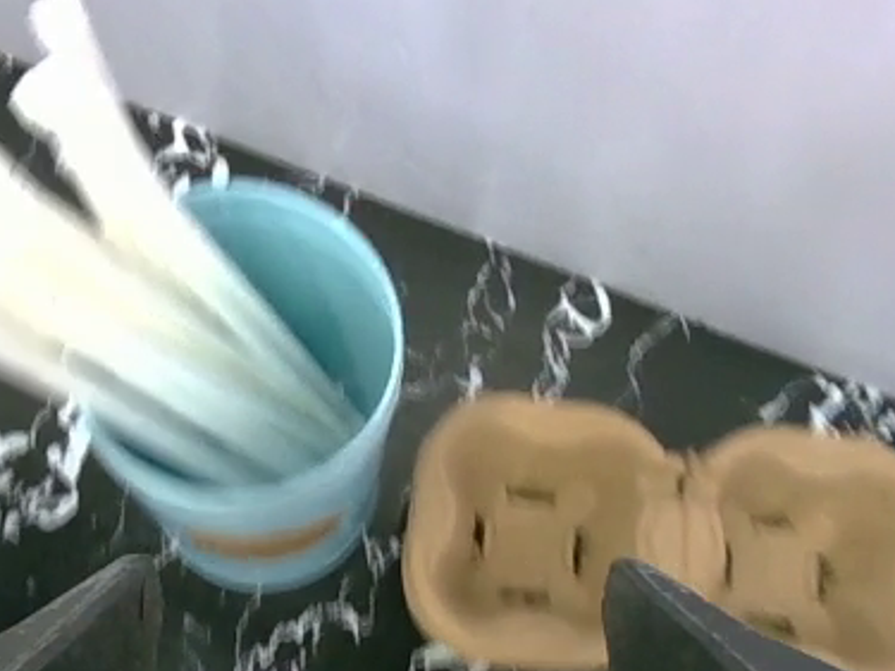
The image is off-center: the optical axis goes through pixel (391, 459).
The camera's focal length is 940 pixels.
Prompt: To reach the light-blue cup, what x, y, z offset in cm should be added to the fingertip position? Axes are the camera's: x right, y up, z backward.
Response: (-3.5, -0.6, -17.0)

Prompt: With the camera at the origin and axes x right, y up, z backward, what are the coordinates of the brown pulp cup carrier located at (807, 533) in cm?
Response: (18.4, -3.3, -41.1)

